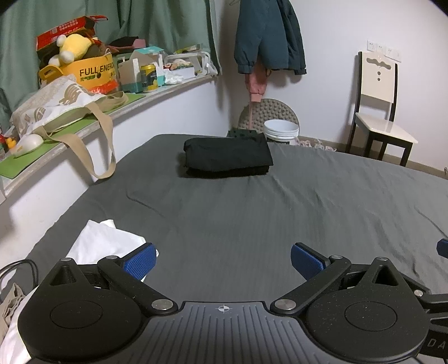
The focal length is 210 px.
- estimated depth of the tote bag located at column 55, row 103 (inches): 19
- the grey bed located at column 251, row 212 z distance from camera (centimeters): 42
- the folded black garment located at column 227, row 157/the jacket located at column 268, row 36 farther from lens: jacket
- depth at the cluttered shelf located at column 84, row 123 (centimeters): 47
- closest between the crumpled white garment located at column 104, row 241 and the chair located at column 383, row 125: crumpled white garment
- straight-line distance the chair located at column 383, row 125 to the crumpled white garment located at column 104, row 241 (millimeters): 1638
